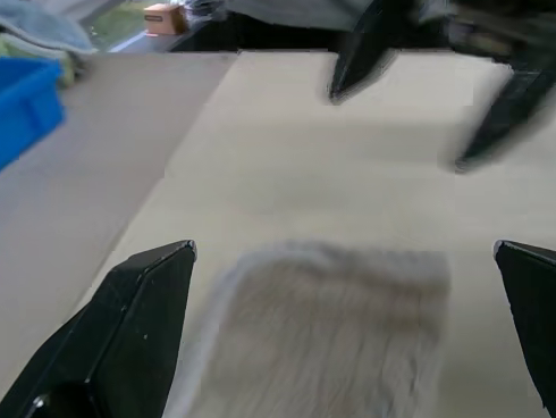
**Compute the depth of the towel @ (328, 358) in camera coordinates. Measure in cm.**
22.2

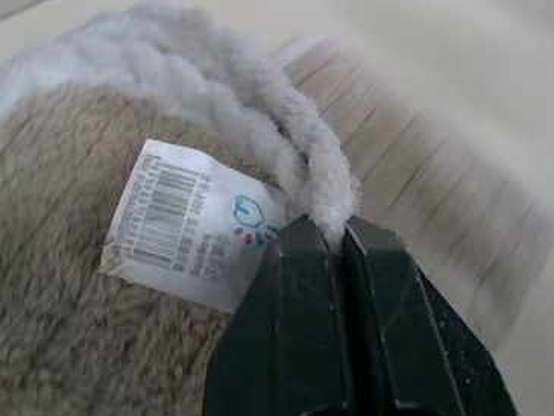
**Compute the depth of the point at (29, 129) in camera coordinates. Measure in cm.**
11.8

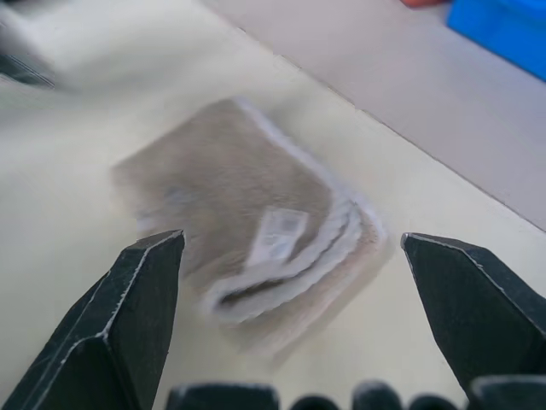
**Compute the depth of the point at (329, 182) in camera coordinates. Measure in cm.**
24.1

